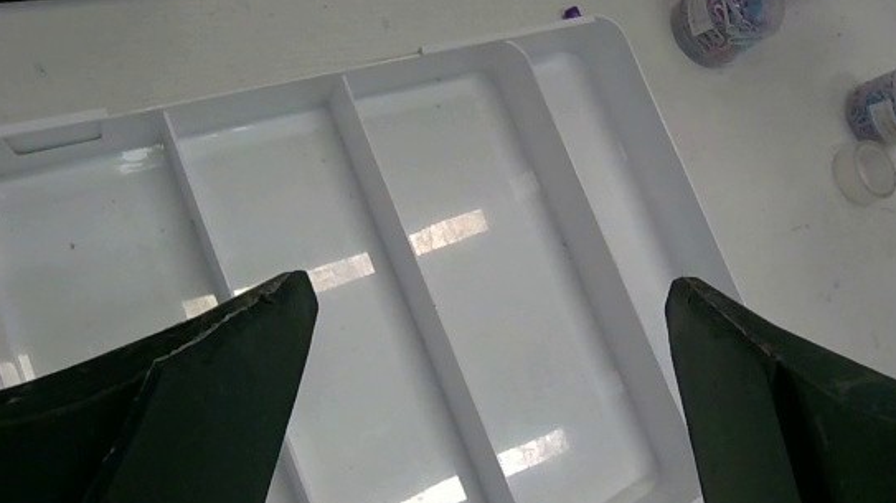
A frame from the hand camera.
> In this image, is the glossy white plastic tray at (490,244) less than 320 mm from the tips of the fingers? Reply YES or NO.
YES
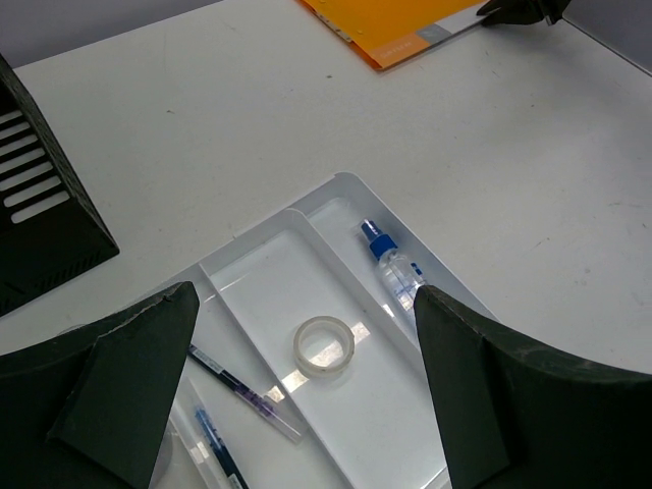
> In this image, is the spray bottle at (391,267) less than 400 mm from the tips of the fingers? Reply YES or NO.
YES
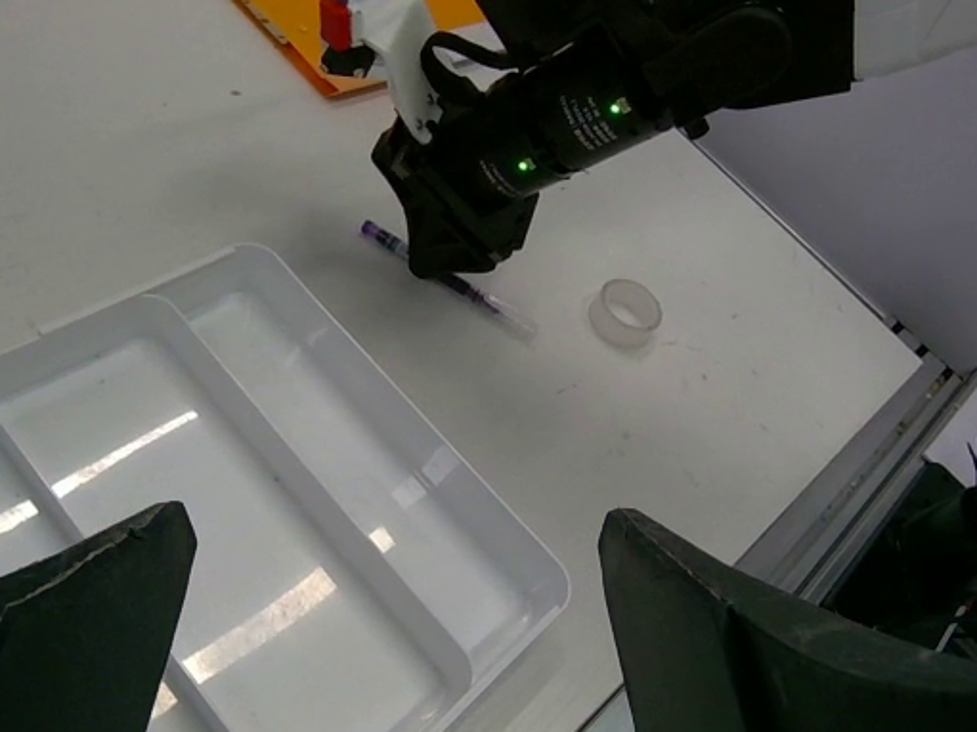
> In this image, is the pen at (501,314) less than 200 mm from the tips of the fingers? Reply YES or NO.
NO
